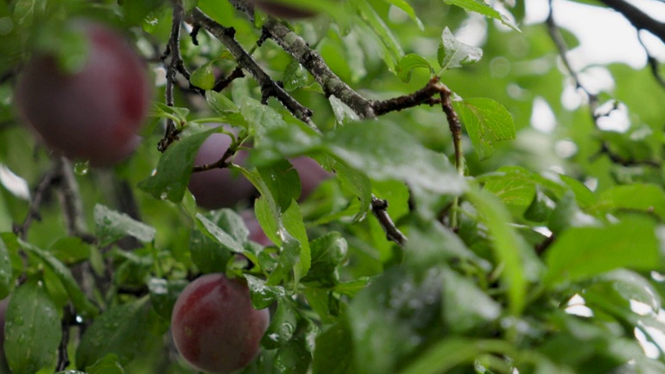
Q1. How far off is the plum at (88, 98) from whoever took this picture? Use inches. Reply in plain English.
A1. The plum at (88, 98) sits about 14.6 inches away.

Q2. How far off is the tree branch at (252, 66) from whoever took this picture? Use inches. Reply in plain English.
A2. The tree branch at (252, 66) sits about 19.8 inches away.

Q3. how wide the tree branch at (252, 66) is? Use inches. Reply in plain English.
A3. About 0.2 inches, judging by the image.

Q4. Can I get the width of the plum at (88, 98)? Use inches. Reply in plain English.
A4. My estimate is 1.5 inches.

